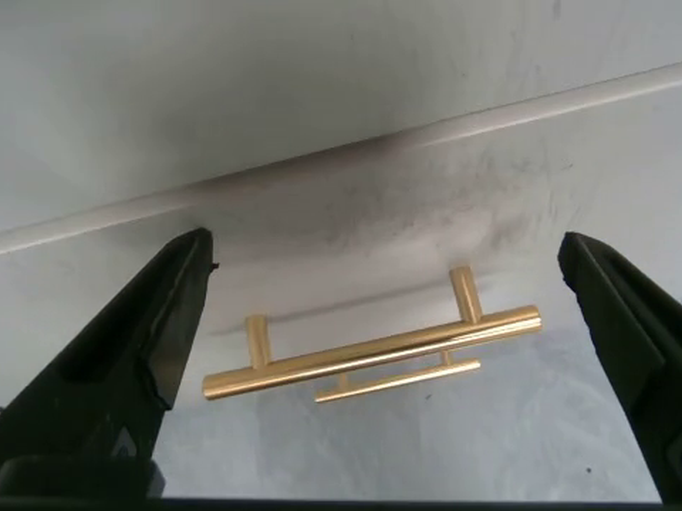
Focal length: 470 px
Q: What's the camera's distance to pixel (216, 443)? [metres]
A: about 0.672 metres
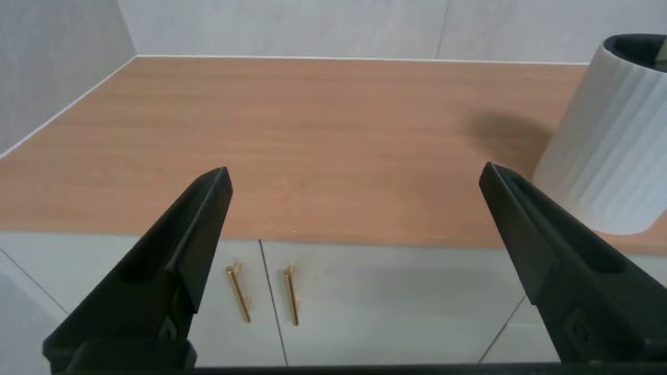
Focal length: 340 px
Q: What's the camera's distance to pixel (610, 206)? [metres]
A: about 0.409 metres
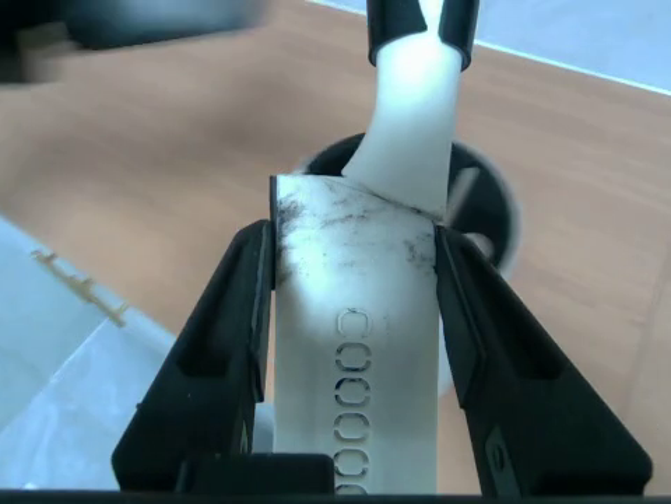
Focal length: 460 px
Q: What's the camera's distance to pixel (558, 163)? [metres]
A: about 0.569 metres
